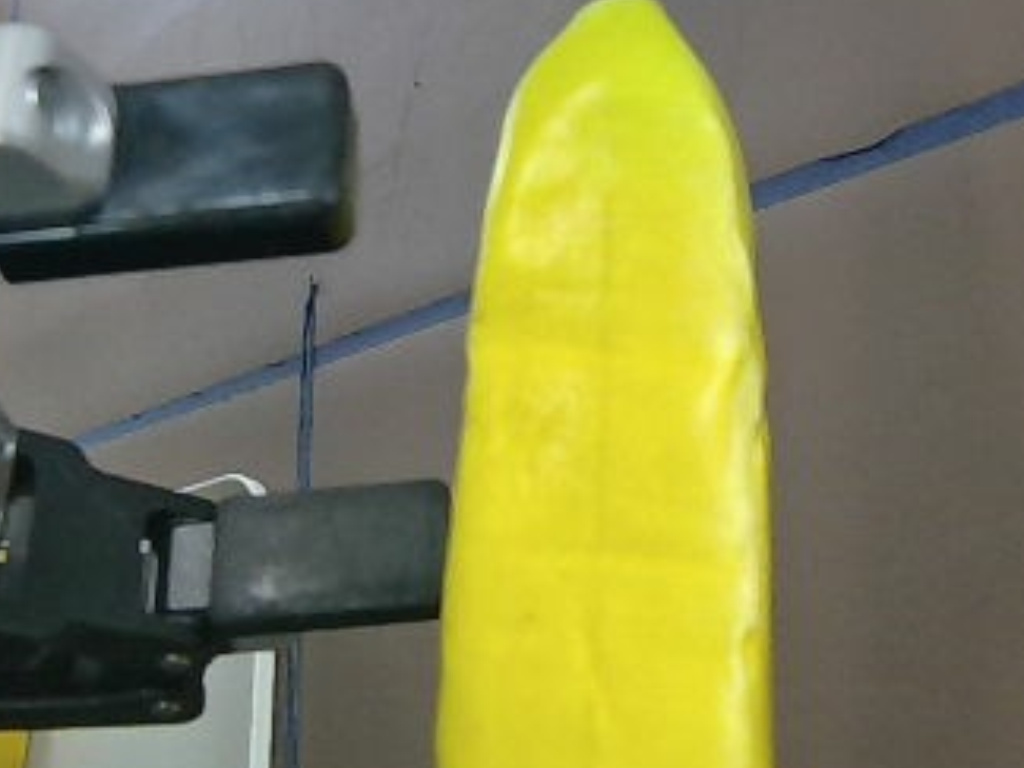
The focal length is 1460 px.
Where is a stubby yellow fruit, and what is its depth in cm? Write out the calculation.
Location: (602, 722)
Edges: (450, 557), (769, 557)
Apparent span = 769 - 450 = 319 px
Real span ≈ 2.8 cm
Distance from the camera = focal length × real span / apparent span = 1460 × 2.8 / 319 = 12.8 cm
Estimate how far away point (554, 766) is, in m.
0.122
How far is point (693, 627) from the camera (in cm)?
12.2
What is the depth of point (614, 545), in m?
0.125
